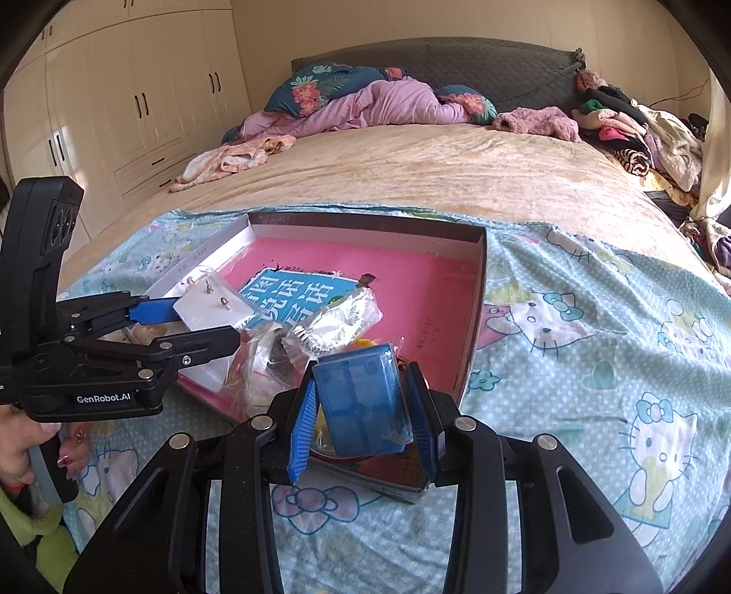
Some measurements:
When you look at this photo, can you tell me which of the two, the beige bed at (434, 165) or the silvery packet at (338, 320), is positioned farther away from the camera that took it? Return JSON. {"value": "beige bed"}
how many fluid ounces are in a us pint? there are 16 us fluid ounces in a us pint.
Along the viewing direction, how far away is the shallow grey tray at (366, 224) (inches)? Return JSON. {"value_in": 11.4}
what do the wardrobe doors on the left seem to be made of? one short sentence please they look like painted or laminated wood panels.
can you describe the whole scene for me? it's a bedroom with a big bed, cream wardrobes on the left and a pile of clothes on the right. a pale blue cartoon-cat cloth is spread over the near end of the bed, with a shallow pink-bottomed box of small packaged bits on top. two black grippers reach in, one from the left and one from the bottom.
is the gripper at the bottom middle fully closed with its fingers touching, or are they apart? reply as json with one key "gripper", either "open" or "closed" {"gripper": "open"}
